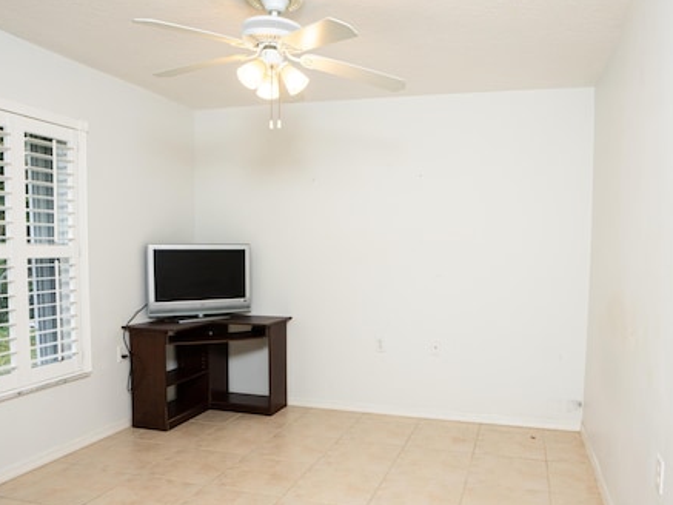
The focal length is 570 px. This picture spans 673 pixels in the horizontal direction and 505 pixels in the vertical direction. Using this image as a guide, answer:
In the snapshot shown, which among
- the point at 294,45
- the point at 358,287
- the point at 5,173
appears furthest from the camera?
the point at 358,287

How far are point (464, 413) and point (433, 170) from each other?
1.89 metres

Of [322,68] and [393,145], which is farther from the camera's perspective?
[393,145]

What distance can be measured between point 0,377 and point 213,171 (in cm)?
249

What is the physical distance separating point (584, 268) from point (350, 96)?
215 cm

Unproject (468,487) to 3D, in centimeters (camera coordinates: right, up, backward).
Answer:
(74, -132, -316)

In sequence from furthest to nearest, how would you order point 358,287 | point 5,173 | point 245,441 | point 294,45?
1. point 358,287
2. point 245,441
3. point 5,173
4. point 294,45

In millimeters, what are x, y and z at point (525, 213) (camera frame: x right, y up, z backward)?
(1392, 284, -4252)

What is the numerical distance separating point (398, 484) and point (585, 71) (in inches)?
112

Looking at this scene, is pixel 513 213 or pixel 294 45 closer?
pixel 294 45

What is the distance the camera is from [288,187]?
4.77 meters

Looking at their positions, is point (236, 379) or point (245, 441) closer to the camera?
point (245, 441)

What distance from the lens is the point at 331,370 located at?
184 inches

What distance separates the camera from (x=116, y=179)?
4.02 meters

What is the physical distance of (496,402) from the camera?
14.1 feet

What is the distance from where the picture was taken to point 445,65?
3671 mm

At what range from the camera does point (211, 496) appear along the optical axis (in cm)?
300

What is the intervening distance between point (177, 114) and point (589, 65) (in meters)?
3.09

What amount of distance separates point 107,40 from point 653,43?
2.75 m

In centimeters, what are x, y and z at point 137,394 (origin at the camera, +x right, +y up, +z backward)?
(-145, -104, -408)

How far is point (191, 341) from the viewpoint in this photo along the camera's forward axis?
4135 millimetres

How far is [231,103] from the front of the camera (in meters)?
4.76

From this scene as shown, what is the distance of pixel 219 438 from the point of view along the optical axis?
3.92m
